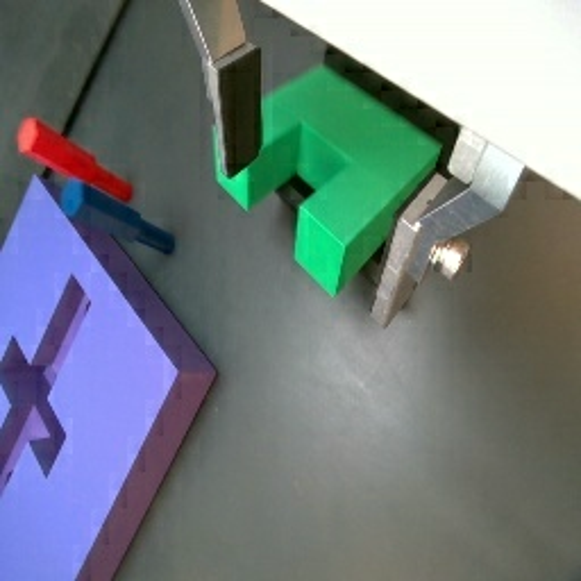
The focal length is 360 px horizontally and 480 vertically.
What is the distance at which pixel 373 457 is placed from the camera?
243mm

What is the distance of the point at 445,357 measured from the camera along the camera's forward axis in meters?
0.233

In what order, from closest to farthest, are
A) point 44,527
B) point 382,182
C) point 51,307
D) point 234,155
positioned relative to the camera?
point 234,155 → point 382,182 → point 44,527 → point 51,307

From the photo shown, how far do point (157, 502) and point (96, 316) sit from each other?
131 millimetres

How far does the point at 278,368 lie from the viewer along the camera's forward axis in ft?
0.913

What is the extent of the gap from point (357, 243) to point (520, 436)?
138mm

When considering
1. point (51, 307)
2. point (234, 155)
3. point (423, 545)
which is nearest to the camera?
point (234, 155)

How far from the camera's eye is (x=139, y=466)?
0.867 ft

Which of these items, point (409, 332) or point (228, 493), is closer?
point (409, 332)

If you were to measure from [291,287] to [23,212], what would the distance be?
0.270 m

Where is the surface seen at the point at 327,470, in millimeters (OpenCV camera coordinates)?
(32, 96, 254)

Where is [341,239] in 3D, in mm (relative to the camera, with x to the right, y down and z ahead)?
(28, -20, 174)

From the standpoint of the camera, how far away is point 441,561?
0.220 metres

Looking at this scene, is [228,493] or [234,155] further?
[228,493]

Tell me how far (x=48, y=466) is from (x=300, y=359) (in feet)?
0.733

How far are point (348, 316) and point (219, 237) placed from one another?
0.128m

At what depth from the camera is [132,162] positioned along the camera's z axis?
0.368m

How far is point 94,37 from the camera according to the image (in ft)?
1.295

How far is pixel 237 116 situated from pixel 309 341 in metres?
0.147

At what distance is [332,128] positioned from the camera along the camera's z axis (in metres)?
0.221

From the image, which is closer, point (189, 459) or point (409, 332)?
point (409, 332)

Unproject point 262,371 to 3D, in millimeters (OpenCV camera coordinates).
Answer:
(-17, 47, 284)

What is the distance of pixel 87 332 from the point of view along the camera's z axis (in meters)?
0.288
